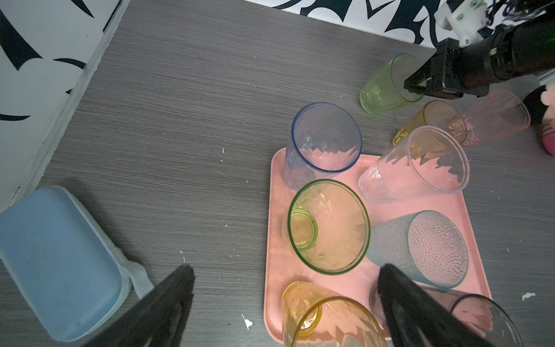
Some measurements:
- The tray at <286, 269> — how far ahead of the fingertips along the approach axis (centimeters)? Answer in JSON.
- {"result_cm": 14}
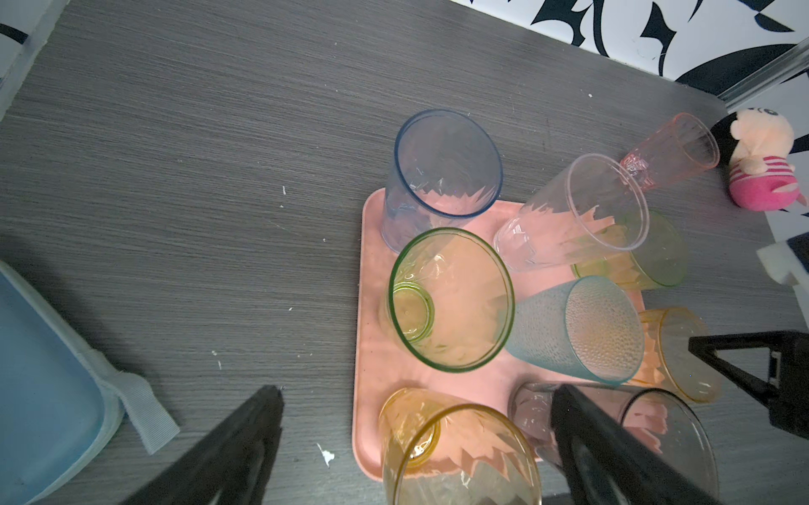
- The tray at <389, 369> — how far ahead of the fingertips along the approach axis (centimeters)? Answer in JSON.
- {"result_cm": 14}
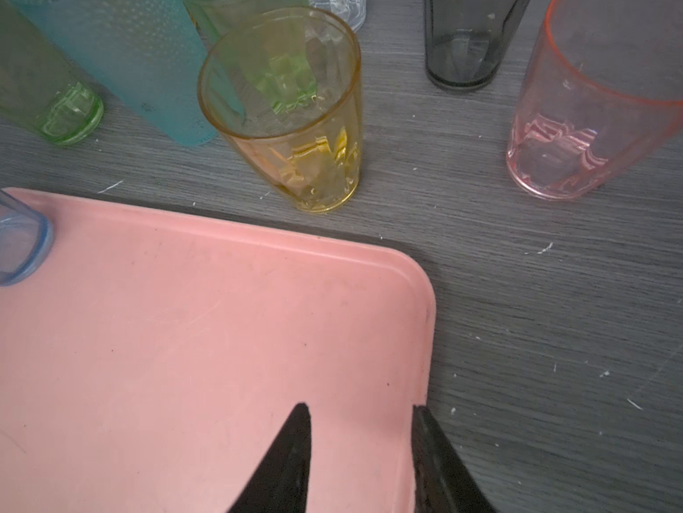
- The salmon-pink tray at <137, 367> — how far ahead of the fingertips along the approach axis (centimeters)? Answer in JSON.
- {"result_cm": 8}
